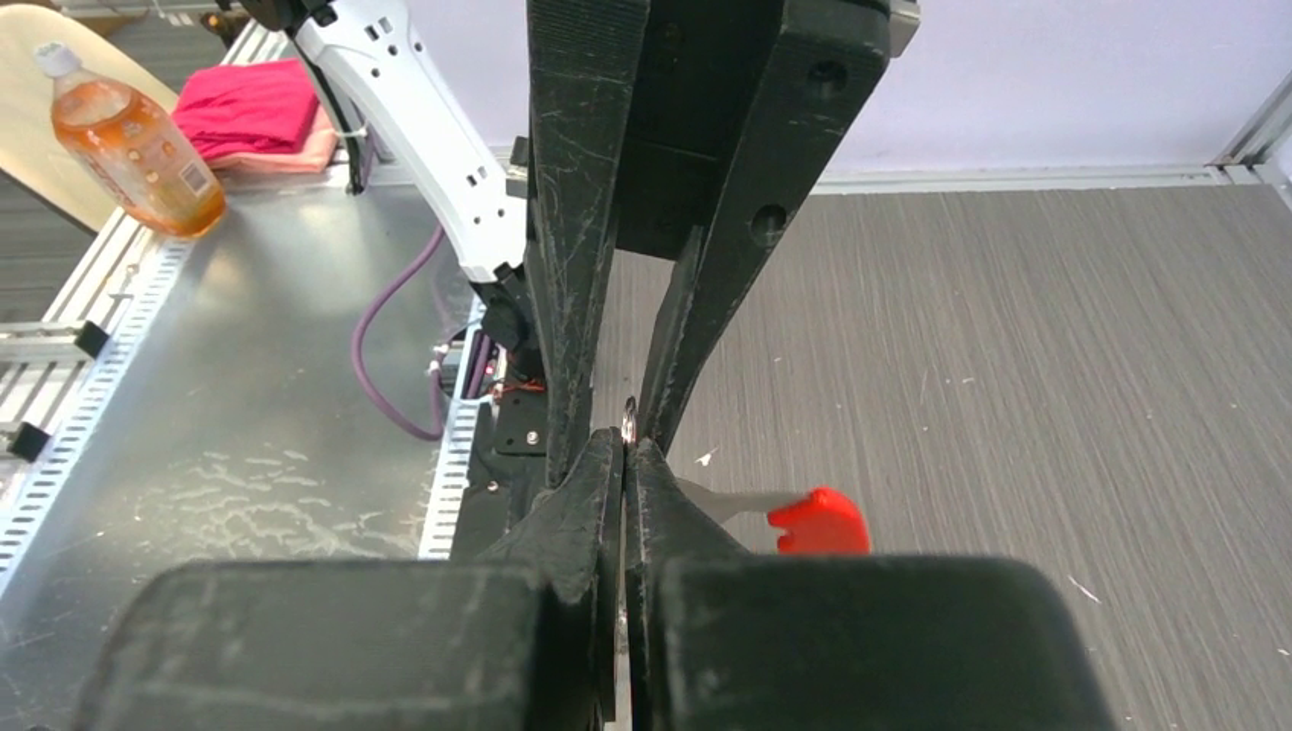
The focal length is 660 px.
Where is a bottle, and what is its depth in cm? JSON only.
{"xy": [119, 133], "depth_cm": 62.7}
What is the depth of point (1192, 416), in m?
0.548
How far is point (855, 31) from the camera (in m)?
0.121
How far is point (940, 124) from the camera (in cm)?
74.5
